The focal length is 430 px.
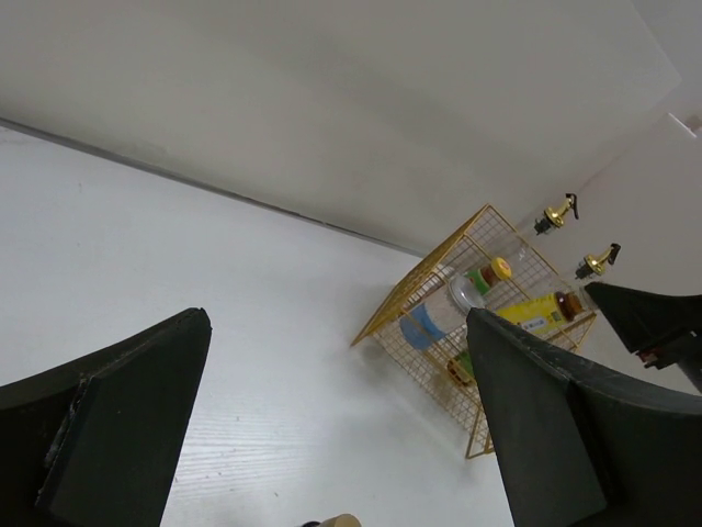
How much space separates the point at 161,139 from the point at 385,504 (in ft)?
1.889

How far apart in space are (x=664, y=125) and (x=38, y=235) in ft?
3.415

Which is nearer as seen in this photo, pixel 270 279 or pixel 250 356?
pixel 250 356

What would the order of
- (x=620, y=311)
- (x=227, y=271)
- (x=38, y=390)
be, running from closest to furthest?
1. (x=38, y=390)
2. (x=620, y=311)
3. (x=227, y=271)

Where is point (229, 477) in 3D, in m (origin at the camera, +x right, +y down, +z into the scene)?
(-0.127, 0.211, 0.435)

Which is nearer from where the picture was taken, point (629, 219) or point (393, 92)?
point (393, 92)

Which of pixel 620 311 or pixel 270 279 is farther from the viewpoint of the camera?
pixel 270 279

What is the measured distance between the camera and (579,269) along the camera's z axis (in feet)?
2.072

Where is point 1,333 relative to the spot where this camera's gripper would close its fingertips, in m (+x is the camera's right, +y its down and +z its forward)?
(-0.317, 0.042, 0.240)

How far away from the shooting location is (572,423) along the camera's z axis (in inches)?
3.11

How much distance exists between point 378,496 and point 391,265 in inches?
17.42

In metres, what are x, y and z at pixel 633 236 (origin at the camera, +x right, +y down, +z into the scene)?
(0.547, -0.065, 0.833)

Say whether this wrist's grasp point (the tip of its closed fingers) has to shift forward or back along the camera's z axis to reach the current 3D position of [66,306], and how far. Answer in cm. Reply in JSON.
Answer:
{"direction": "forward", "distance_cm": 28.7}

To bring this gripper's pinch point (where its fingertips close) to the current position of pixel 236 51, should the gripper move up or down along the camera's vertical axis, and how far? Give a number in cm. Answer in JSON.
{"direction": "up", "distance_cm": 29.4}

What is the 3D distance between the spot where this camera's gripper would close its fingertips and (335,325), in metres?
0.517

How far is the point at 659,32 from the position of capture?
27.37 inches

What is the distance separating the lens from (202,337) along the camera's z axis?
0.471 ft

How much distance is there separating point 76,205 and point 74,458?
1.741ft

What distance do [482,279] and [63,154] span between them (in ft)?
1.905

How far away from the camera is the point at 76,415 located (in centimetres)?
7.9

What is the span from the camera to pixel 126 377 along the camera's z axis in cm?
9.6

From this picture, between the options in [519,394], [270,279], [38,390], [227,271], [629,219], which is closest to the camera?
[38,390]

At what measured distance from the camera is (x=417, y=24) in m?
0.574

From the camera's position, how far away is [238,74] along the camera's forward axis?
1.851 feet

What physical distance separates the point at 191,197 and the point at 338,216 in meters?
0.284

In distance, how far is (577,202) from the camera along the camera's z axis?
0.936m

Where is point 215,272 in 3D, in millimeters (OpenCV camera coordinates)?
(-188, 4, 581)
